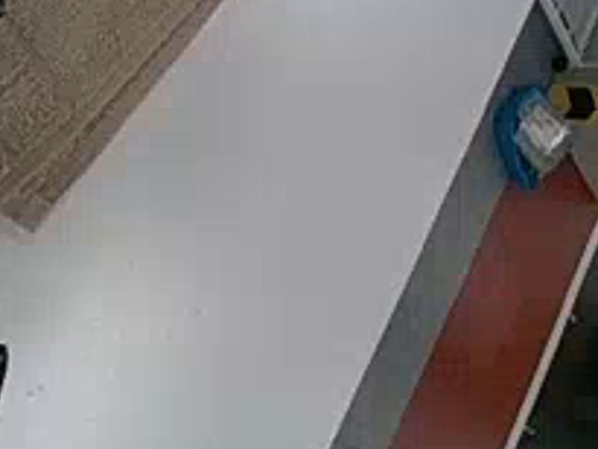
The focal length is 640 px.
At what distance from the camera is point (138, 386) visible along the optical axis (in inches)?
12.28

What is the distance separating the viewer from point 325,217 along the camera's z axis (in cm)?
38.1

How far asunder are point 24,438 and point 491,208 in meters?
2.072

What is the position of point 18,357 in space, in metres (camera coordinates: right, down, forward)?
(-0.117, 0.056, 0.262)

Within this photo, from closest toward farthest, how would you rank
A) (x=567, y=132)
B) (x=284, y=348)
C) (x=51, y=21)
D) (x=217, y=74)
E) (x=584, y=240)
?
(x=51, y=21), (x=217, y=74), (x=284, y=348), (x=567, y=132), (x=584, y=240)

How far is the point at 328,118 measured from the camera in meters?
0.366

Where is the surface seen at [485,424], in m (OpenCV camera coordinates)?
(0.702, 0.755, 2.512)

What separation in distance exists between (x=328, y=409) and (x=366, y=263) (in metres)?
0.097

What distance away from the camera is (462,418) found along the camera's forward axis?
7.775ft

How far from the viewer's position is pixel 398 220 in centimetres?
42.9

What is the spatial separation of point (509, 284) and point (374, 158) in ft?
7.046

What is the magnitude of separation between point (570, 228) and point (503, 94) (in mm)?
879

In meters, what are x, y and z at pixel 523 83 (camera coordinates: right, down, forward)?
(0.748, -0.476, 2.141)

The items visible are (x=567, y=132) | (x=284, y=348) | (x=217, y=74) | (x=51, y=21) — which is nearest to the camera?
(x=51, y=21)

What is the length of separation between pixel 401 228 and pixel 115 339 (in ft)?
0.695

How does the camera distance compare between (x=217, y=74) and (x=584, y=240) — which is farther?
(x=584, y=240)

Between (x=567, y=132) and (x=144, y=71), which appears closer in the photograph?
(x=144, y=71)

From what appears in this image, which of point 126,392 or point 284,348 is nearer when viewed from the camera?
point 126,392

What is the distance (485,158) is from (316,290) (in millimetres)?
1822

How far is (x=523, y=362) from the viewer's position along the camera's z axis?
2638mm

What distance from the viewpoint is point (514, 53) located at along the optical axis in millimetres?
2068

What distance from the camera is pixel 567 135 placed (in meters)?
2.086

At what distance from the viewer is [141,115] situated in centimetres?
28.2
